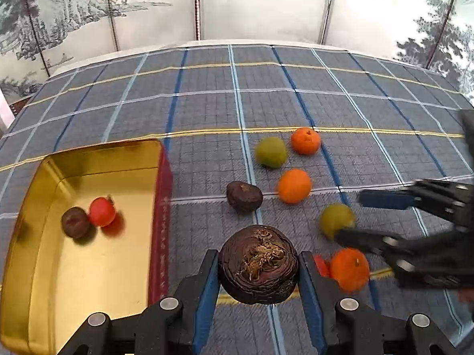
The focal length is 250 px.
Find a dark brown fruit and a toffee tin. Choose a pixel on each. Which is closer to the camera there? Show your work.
Dark brown fruit: pixel (259, 269), depth ~ 10.7 cm
Toffee tin: pixel (56, 282), depth ~ 18.7 cm
Depths: 10.7 < 18.7
Closer: dark brown fruit
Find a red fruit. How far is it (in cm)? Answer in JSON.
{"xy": [102, 212], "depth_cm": 21.7}
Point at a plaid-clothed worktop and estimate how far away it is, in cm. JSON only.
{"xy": [337, 90], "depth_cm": 42.8}
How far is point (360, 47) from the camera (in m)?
0.837
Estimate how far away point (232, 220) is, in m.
0.252
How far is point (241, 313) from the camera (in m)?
0.198
